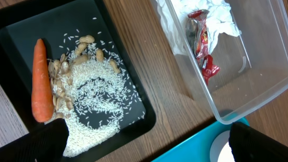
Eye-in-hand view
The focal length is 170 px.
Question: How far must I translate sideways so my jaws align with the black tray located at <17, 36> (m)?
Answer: left: 0.218 m

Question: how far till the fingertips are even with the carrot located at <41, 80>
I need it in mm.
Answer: 164 mm

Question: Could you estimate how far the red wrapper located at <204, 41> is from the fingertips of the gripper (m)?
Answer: 0.245 m

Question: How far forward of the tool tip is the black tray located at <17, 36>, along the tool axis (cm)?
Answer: 20.3 cm

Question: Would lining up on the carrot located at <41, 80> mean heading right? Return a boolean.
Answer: false

